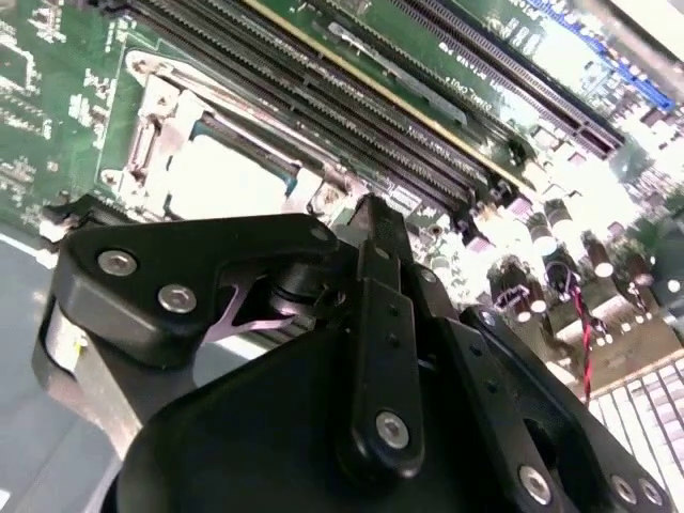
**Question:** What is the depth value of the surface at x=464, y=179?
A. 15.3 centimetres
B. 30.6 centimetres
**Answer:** A.

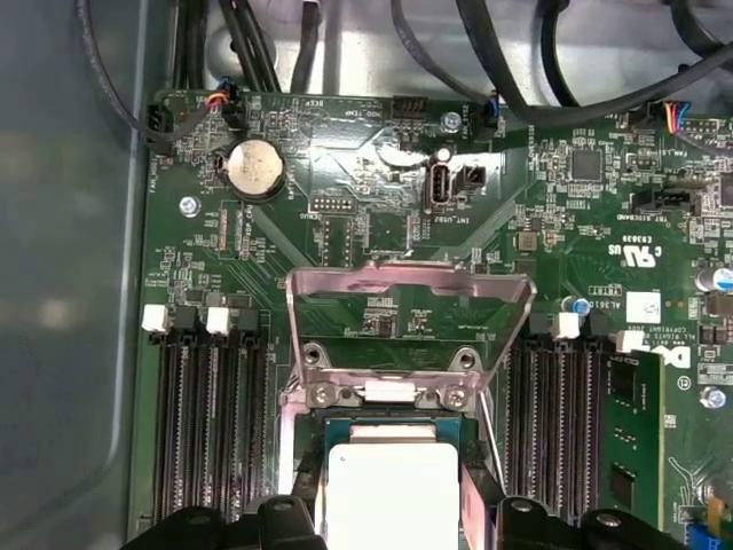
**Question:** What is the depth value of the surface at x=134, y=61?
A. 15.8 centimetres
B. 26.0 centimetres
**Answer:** A.

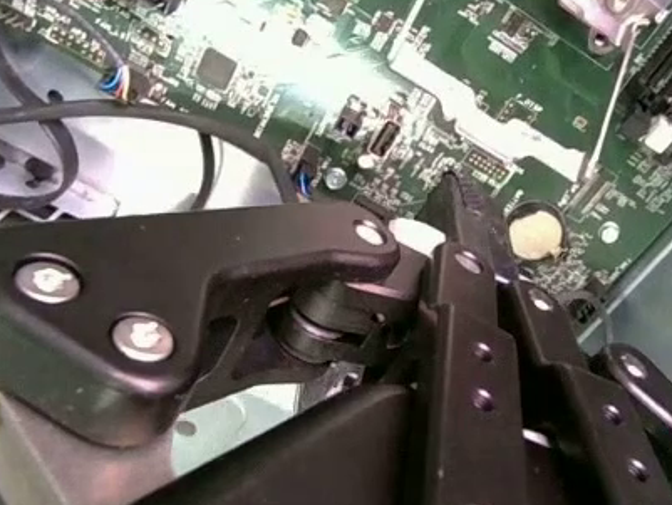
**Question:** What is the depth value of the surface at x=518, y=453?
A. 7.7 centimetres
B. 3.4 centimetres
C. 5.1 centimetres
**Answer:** A.

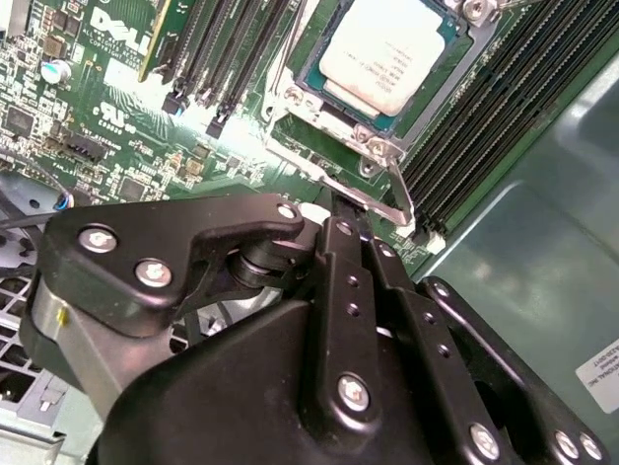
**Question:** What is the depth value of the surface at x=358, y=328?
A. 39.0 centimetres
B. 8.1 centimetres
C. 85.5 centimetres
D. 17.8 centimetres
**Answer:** B.

